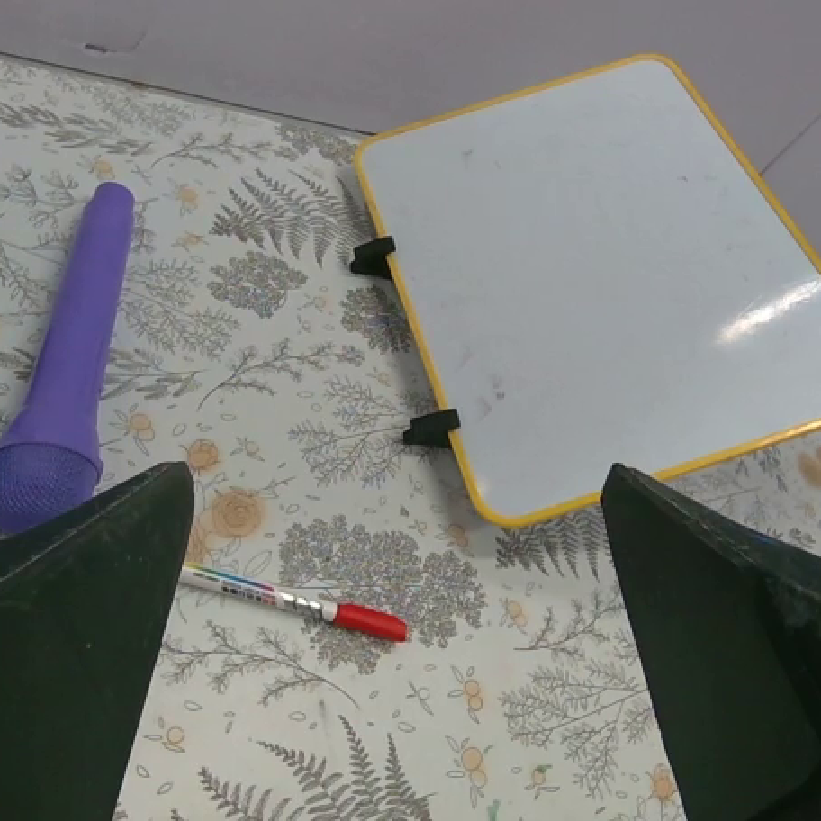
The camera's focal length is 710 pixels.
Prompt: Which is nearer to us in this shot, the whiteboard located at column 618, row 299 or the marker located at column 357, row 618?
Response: the marker

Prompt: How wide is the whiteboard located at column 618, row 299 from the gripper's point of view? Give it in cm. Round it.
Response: 28cm

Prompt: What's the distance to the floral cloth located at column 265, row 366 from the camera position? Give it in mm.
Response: 452mm

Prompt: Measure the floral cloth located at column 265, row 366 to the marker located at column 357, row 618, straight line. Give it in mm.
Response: 170mm

